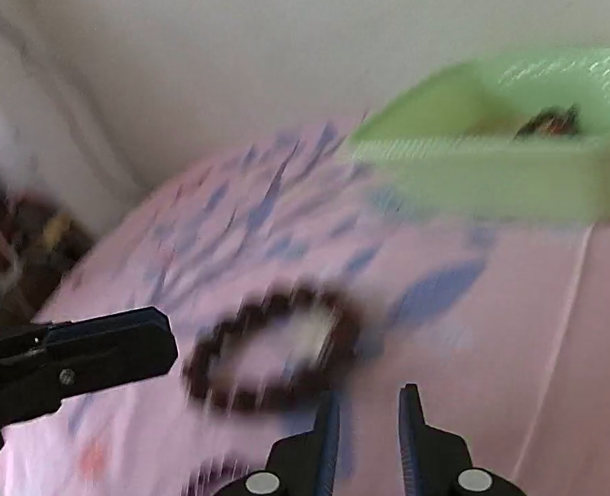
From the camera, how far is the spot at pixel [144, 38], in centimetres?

50.3 centimetres

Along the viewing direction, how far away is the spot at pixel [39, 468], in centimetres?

24.5 centimetres

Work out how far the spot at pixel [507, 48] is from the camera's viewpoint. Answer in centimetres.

29.4 centimetres

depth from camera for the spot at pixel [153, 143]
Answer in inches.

26.2 inches

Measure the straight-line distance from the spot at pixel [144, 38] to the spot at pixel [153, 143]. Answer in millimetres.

200 millimetres

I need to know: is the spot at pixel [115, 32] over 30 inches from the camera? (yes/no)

no

